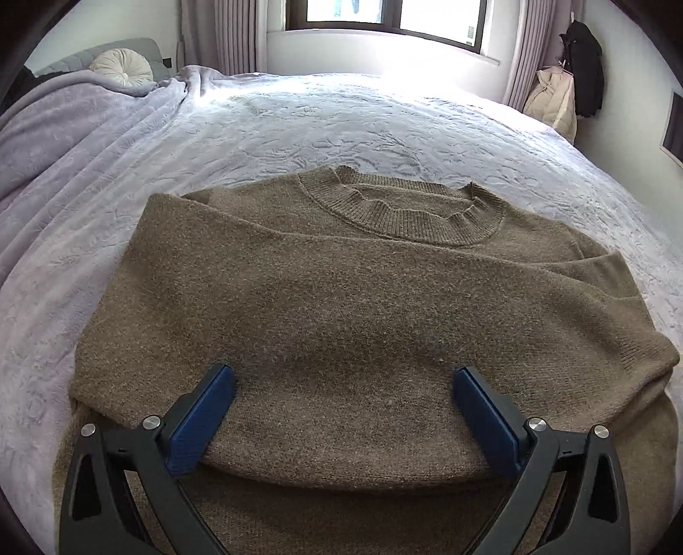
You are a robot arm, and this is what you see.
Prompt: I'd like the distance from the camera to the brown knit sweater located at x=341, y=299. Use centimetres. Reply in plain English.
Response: I'd estimate 12.3 cm.

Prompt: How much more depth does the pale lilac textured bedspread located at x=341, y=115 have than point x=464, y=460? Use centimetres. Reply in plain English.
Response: The gap is 27.5 cm.

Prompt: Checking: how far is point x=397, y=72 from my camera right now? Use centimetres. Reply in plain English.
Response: Depth: 118.0 cm.

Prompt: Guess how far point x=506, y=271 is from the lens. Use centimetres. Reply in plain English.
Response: Roughly 13.3 cm from the viewpoint.

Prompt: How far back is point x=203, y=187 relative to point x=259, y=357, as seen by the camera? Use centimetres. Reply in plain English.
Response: 10.4 cm, approximately.

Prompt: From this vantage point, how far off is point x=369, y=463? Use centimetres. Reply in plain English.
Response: 8.5 cm or so.

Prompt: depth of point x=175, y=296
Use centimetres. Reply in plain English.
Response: That's 12.3 cm.

